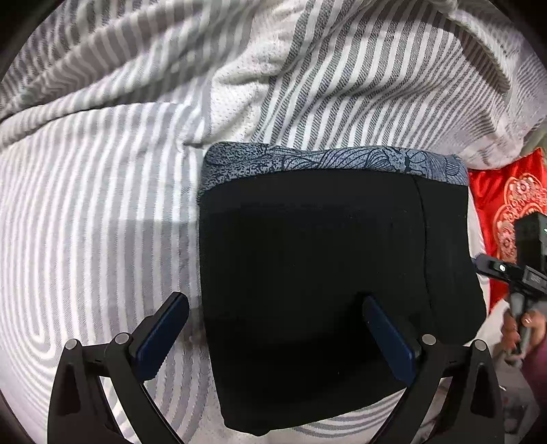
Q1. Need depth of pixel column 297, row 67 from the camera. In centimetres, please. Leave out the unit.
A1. 13.3

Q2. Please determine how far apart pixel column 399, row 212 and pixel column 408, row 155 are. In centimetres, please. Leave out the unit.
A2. 5.7

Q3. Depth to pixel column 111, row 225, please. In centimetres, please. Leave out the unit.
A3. 11.1

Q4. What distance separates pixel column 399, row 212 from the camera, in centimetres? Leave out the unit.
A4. 12.3

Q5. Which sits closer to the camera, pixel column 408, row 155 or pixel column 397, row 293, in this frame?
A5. pixel column 397, row 293

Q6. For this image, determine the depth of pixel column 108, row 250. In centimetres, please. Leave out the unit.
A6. 10.7

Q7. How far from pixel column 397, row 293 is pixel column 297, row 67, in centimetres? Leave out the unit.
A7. 18.5

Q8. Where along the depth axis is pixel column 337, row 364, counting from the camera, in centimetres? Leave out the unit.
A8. 10.1

